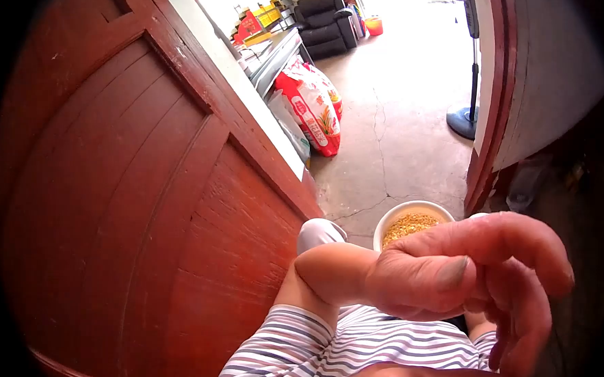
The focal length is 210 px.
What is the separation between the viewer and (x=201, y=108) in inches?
16.48

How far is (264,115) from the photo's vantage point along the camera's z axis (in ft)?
2.720

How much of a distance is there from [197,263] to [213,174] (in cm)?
20.2

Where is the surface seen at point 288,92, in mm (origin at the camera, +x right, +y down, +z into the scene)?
(-75, -509, 1027)

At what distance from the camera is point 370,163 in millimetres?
1228

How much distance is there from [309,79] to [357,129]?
0.500m

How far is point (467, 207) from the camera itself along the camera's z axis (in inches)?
30.23

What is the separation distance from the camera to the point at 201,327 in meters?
0.338

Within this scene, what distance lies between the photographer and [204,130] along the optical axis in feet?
1.391

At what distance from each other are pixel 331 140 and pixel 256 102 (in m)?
0.630

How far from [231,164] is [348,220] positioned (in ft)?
2.623

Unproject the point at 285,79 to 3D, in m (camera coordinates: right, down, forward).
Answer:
(-0.088, -0.557, 0.973)

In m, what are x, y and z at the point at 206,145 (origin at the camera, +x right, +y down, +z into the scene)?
(-0.212, -0.096, 0.425)

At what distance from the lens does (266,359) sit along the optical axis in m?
0.165

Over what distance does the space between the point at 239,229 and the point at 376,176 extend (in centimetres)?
89.1

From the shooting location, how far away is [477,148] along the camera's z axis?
0.640 meters

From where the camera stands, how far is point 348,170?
1270 mm
